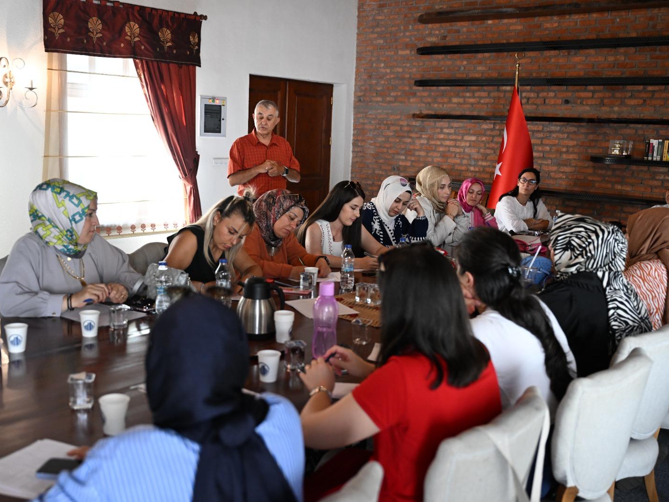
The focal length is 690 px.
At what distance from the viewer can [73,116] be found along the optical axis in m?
6.10

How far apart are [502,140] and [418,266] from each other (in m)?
6.07

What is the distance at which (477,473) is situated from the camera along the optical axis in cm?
154

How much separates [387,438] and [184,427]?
2.06 ft

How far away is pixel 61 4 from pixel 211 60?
1670 millimetres

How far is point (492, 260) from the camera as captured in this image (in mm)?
2317

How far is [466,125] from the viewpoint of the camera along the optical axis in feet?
26.7

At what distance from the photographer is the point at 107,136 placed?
639cm

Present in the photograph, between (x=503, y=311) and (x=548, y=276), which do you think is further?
(x=548, y=276)

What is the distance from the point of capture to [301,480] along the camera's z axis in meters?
1.46

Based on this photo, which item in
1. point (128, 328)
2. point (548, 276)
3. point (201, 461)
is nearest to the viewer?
point (201, 461)

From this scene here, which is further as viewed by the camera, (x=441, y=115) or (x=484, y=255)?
(x=441, y=115)

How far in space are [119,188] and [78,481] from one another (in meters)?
5.70

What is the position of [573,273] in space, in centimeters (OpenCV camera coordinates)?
(102, 10, 294)

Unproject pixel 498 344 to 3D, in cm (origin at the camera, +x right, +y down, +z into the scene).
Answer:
(51, 29, 214)

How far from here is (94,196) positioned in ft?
10.0

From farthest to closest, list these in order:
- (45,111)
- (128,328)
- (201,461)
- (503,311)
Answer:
1. (45,111)
2. (128,328)
3. (503,311)
4. (201,461)

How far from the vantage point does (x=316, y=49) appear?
825 cm

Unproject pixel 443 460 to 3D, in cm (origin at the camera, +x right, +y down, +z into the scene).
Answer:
(23, 45, 148)

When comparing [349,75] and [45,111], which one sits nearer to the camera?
[45,111]

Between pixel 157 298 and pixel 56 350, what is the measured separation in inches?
21.6

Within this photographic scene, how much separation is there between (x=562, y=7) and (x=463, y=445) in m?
6.86

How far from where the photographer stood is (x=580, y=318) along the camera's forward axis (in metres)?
2.77
